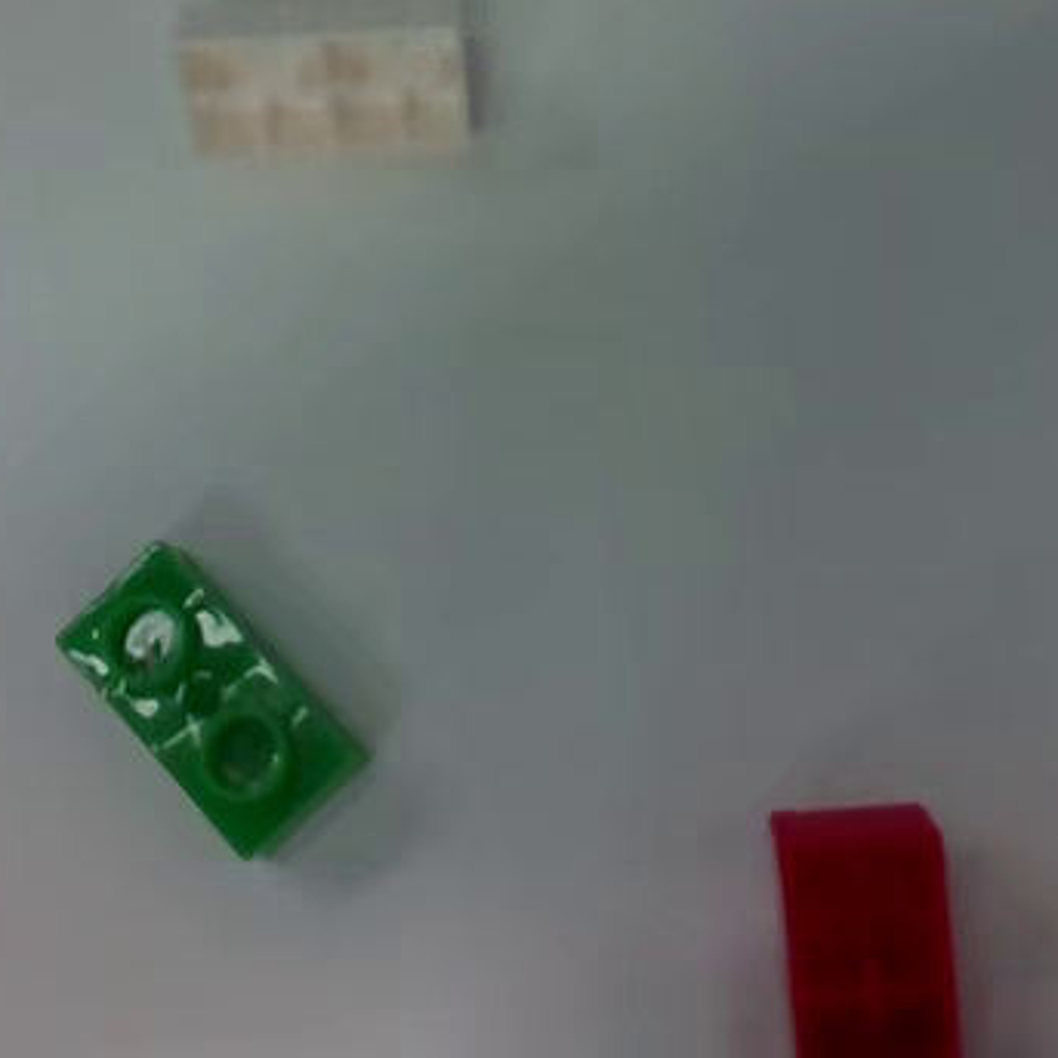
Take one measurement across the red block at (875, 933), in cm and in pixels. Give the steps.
Real size: about 1.6 cm
Edges: (783, 942), (952, 926)
Size in pixels = sqrt((952 - 783)^2 + (942 - 926)^2) = 170 px
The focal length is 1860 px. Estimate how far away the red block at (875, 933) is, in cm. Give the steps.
Depth = focal length * real size / size in pixels = 1860 * 1.6 / 170 = 17.5 cm
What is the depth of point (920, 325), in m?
0.207
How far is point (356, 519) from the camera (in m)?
0.208
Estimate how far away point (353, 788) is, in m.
0.202
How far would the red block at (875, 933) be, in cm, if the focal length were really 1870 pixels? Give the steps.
Depth = focal length * real size / size in pixels = 1870 * 1.6 / 170 = 17.6 cm
